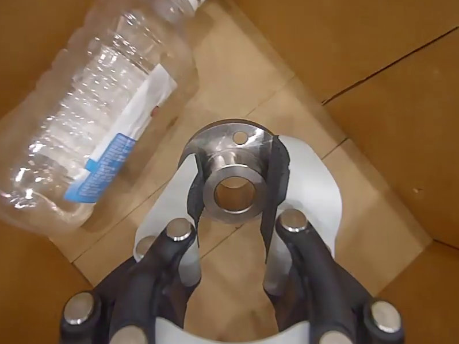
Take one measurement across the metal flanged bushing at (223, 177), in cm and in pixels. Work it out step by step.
Physical span ≈ 5.0 cm
Edge pixels: (218, 220), (230, 119)
Apparent span = √((230 − 218)² + (220 − 119)²) = 102 px
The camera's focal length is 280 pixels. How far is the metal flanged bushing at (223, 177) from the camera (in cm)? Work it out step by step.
Depth = focal length × physical span ÷ apparent span = 280 × 5.0 ÷ 102 = 13.7 cm
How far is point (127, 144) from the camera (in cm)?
16.7
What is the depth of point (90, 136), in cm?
15.3
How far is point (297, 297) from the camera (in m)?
0.075
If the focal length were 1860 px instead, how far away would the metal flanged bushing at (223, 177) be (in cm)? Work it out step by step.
Depth = focal length × physical span ÷ apparent span = 1860 × 5.0 ÷ 102 = 91.2 cm
